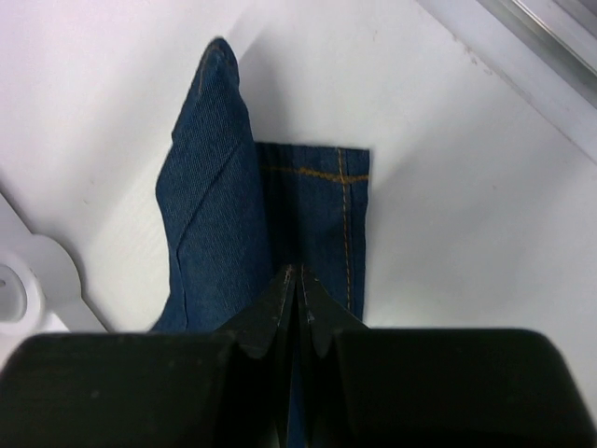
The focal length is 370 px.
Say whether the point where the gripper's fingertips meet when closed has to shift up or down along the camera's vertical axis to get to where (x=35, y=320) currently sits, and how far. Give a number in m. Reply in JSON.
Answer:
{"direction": "down", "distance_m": 0.037}

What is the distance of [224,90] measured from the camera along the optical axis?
151 millimetres

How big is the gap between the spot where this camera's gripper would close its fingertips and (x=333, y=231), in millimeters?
41

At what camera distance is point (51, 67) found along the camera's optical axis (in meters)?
0.222

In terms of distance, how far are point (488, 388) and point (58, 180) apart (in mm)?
262

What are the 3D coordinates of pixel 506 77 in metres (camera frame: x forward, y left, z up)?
(0.158, -0.092, 0.063)

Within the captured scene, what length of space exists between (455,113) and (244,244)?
109mm

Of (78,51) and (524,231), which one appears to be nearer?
(524,231)

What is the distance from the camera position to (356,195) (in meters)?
0.177

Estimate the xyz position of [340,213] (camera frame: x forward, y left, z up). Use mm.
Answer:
(180, -22, 5)

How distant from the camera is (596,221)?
15.3cm

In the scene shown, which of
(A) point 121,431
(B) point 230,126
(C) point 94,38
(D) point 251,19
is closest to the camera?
(A) point 121,431

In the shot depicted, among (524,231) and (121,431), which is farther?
(524,231)

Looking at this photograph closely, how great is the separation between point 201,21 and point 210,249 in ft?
0.404

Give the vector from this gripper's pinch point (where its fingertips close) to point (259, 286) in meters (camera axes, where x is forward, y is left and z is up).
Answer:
(0.009, 0.015, -0.007)

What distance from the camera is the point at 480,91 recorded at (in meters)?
0.159

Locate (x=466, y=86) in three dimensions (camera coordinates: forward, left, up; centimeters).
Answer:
(16.1, -7.6, 6.0)

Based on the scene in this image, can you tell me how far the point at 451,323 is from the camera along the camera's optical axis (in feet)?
0.570

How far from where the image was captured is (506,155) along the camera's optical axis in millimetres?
159

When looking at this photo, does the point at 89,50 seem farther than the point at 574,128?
Yes

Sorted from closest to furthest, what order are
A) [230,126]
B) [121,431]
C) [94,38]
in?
[121,431] < [230,126] < [94,38]

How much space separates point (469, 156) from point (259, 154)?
0.099 metres

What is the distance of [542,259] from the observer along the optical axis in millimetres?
160

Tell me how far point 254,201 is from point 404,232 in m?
0.073

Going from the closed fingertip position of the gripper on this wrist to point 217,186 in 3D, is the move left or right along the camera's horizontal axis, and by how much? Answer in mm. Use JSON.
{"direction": "left", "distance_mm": 32}

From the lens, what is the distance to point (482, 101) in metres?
0.159

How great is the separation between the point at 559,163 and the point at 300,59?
0.410 feet
